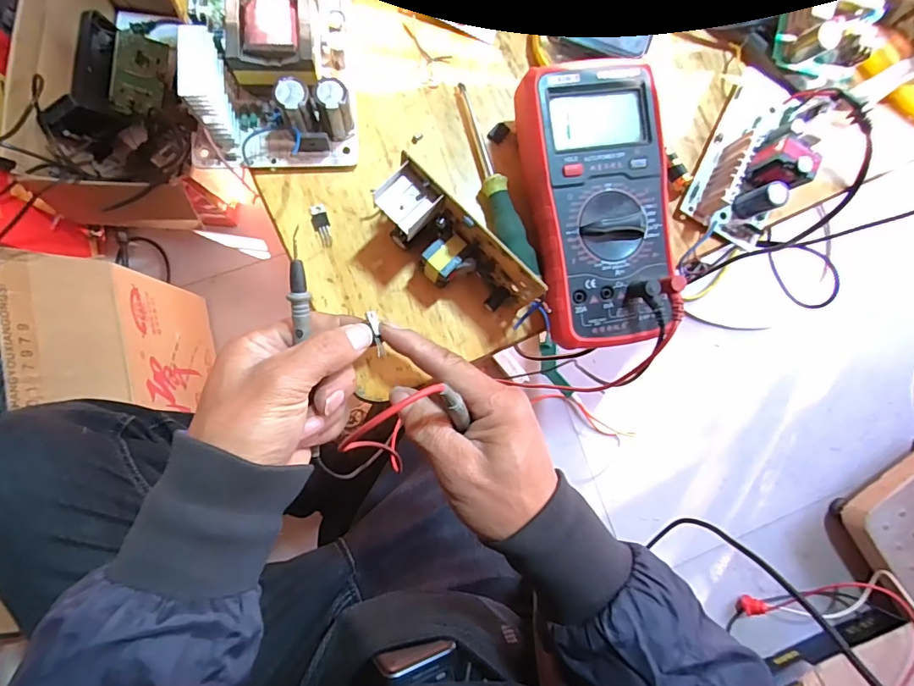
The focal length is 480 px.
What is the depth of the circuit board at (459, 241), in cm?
31.1
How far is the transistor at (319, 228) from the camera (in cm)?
33.2
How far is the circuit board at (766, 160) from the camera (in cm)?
34.8
